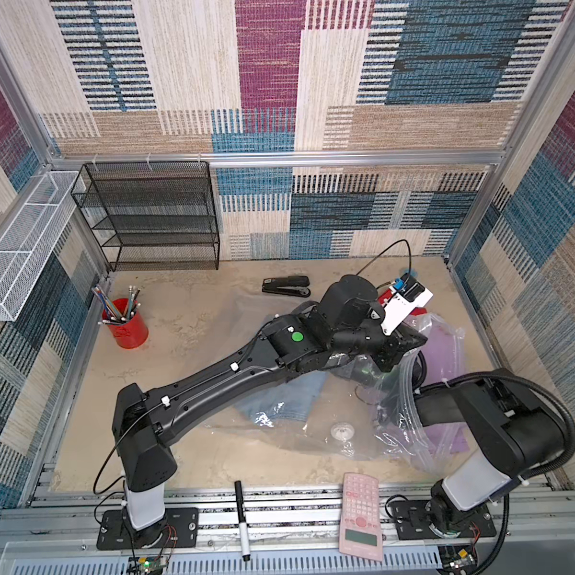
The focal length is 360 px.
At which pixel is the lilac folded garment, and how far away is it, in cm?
(446, 355), 77.3 cm
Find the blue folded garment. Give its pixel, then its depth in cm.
(292, 400), 81.0 cm
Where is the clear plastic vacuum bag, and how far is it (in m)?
(354, 405), 0.797 m
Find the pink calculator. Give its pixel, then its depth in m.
(360, 500), 0.767 m
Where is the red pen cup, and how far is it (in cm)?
(132, 333), 98.3 cm
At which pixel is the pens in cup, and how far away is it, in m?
(114, 318), 0.892 m
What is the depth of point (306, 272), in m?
1.20
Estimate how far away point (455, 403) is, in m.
0.53
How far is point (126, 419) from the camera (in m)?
0.45
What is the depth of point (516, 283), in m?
0.96
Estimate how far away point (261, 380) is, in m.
0.47
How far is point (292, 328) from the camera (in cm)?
50.8
